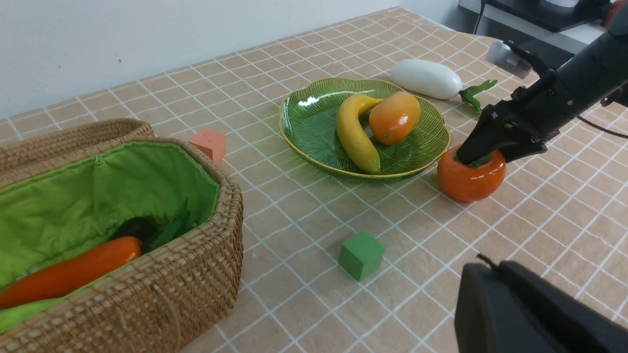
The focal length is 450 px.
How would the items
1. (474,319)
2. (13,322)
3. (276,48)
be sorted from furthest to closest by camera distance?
(276,48) → (13,322) → (474,319)

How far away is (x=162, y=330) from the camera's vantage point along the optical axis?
1.227 ft

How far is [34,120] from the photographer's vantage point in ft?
2.199

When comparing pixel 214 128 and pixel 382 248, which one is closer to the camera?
pixel 382 248

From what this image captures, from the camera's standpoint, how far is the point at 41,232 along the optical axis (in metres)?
0.420

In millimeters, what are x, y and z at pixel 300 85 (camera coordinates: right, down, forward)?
(-25, -170, 838)

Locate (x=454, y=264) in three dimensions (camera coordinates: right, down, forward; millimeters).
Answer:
(167, 105, 528)

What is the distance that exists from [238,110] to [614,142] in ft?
2.151

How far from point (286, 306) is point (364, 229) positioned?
15.1 cm

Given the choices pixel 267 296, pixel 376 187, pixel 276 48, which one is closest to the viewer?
pixel 267 296

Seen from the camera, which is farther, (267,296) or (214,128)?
(214,128)

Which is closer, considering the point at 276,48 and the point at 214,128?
the point at 214,128

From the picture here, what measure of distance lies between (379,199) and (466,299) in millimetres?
499

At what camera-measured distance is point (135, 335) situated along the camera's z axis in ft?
1.156

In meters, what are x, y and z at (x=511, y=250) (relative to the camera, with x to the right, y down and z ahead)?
(0.246, 0.092, 0.556)

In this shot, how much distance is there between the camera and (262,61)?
90.2 centimetres

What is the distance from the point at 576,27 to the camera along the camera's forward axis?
122.6cm

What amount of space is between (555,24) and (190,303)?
121.8 cm

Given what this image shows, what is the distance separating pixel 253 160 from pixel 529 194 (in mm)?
401

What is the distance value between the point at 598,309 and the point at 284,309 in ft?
1.140

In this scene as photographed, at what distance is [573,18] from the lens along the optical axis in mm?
1228

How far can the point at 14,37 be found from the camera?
61.2 centimetres

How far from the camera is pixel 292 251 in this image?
1.699 ft
